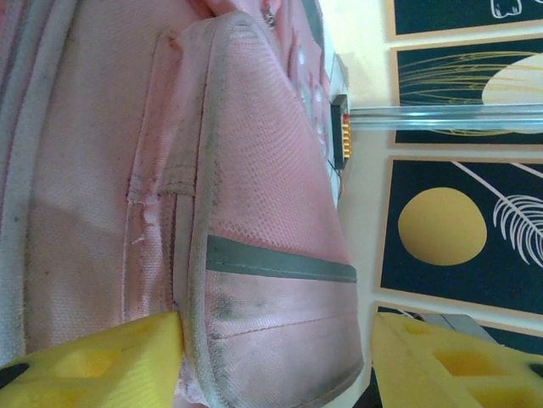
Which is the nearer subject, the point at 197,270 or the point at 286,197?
the point at 197,270

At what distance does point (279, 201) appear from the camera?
0.143 metres

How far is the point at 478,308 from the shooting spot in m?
0.694

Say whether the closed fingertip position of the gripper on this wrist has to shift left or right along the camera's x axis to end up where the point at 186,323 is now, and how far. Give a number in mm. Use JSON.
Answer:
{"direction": "left", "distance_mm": 27}

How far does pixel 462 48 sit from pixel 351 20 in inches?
8.03

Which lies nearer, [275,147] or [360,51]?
[275,147]

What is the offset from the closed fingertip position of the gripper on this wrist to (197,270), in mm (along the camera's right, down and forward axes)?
(-24, -14, 13)

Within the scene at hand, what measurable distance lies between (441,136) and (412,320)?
0.818 metres

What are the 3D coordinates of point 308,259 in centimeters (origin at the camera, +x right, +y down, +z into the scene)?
(1.8, 2.5, 15.8)

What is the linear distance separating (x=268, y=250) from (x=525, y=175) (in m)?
0.801

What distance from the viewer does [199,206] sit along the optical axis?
11.2 cm

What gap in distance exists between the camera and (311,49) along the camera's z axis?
29.0 cm

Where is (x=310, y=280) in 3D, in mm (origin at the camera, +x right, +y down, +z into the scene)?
(19, 35, 157)

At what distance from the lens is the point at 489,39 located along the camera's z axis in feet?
1.792

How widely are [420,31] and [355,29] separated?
0.344 feet

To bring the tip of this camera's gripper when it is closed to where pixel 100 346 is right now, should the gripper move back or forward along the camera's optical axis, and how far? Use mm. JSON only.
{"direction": "back", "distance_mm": 22}

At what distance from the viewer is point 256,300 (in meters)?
0.125

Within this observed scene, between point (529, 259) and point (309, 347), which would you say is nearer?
point (309, 347)

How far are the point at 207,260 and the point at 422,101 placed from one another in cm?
79.4

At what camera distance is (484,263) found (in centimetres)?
70.7

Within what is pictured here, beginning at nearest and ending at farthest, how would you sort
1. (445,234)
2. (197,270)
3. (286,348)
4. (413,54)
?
1. (197,270)
2. (286,348)
3. (413,54)
4. (445,234)

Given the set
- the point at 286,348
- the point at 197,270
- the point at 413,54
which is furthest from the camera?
the point at 413,54

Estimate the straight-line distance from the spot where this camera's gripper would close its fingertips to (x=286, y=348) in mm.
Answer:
51

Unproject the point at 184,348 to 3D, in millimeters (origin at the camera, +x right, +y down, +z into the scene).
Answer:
(-26, 43, 101)

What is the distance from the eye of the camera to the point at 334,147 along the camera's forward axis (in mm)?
694

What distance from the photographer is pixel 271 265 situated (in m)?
0.135

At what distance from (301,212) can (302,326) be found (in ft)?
0.168
